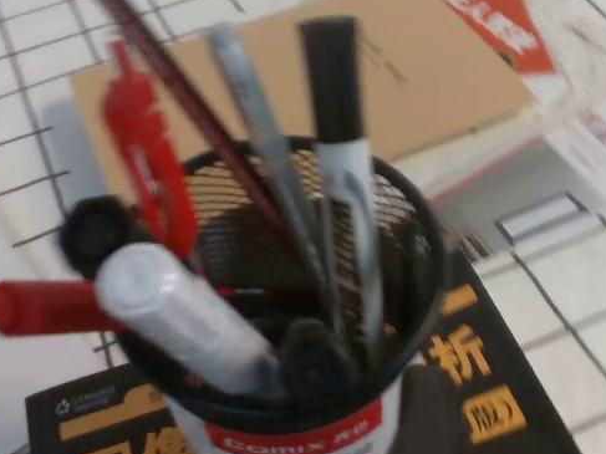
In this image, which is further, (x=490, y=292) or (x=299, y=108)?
(x=299, y=108)

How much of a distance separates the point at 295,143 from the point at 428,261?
5.1cm

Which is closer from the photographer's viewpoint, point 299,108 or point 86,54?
point 299,108

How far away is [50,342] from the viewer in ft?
1.065

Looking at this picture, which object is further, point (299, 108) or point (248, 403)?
point (299, 108)

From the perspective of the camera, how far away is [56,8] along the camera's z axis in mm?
490

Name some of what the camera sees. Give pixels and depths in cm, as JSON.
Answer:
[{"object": "silver pen", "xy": [250, 105], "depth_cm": 19.8}, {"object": "white marker", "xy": [179, 316], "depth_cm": 13.2}]

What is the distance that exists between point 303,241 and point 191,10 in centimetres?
30.6

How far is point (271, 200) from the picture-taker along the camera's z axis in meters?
0.212

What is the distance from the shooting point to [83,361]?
12.46 inches

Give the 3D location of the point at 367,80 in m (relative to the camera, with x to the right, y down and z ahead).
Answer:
(0.032, -0.073, 0.381)

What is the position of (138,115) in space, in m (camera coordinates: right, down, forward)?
(-0.038, -0.026, 0.178)

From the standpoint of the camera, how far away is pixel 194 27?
46.4cm

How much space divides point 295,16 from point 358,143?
25.1cm

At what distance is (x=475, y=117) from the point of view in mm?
354

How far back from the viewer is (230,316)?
0.150m

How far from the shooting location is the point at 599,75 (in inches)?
15.02

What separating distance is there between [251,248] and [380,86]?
0.572ft
